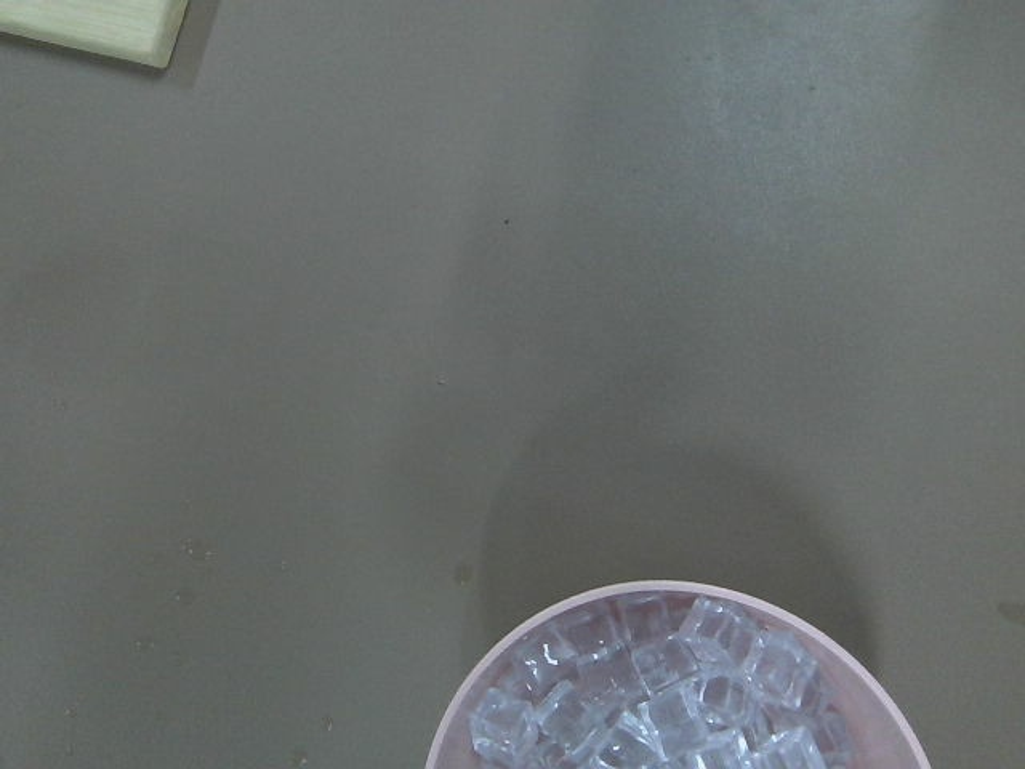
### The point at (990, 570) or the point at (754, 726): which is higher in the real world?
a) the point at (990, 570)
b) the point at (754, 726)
b

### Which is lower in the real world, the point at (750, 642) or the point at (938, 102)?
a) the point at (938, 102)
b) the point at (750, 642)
a

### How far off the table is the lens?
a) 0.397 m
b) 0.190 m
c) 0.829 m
a

